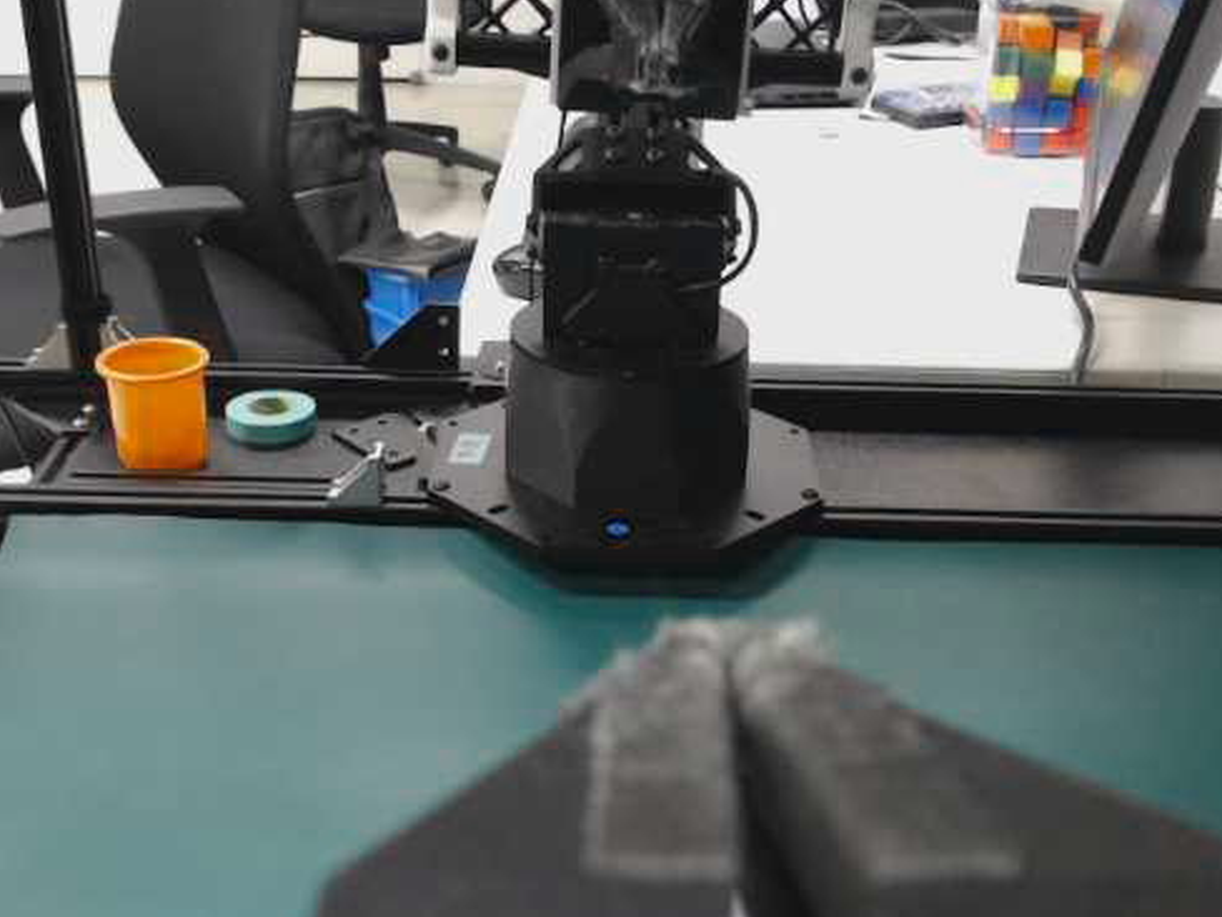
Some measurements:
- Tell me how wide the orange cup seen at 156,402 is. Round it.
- 5 cm
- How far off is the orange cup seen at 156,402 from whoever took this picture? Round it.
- 86 cm
